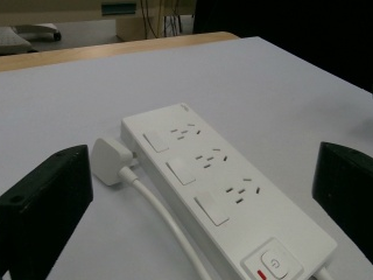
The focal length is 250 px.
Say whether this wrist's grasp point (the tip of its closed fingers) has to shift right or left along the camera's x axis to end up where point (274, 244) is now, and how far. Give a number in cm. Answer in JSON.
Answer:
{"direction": "right", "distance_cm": 6.0}

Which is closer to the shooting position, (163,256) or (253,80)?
(163,256)

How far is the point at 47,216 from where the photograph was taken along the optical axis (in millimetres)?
68

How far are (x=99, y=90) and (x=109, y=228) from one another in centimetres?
21.0

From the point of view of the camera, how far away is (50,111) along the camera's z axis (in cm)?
29.6

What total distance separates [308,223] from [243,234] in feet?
0.196

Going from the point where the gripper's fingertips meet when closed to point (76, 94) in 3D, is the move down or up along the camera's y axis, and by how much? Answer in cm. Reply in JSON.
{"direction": "up", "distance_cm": 6.9}

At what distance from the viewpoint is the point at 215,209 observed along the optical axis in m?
0.203

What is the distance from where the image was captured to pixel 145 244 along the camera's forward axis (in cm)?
19.7

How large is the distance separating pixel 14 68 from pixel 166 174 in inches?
13.04

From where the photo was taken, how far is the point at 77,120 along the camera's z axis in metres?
0.292

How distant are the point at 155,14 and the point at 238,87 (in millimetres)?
1328

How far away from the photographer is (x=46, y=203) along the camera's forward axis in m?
0.068

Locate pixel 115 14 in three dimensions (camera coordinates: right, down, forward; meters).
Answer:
(-0.402, -0.703, 1.396)

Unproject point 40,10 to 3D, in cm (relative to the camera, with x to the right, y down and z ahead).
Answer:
(-70.9, -62.5, 118.9)

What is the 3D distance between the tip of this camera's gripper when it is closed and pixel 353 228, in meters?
0.061

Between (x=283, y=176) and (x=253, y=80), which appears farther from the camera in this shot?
(x=253, y=80)

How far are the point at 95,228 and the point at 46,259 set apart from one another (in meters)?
0.140

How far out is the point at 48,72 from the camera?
1.177 ft

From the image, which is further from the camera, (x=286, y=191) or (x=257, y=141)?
(x=257, y=141)

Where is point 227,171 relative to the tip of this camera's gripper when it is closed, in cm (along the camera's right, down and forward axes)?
(3.3, 2.1, 12.4)

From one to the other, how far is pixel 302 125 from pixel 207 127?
0.161 m

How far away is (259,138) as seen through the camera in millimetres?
324

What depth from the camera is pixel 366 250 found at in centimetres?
7.8

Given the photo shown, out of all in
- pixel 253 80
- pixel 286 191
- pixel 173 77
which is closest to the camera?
pixel 286 191

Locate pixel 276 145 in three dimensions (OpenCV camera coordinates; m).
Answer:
(0.112, 0.006, 0.319)

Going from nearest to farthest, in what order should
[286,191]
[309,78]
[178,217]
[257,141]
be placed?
1. [178,217]
2. [286,191]
3. [257,141]
4. [309,78]
